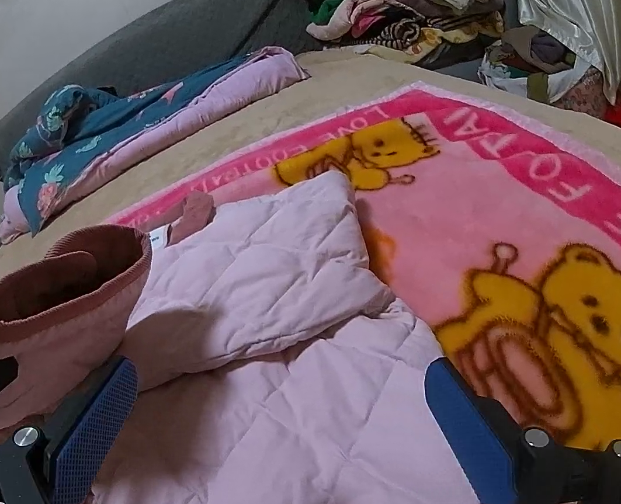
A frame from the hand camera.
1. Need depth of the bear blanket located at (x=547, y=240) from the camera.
Around 25.4 centimeters.
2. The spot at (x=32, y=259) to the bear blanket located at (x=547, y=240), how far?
Around 123.8 centimeters.
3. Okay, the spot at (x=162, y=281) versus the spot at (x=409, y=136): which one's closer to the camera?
The spot at (x=162, y=281).
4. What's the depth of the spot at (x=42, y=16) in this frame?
Around 136.6 centimeters.
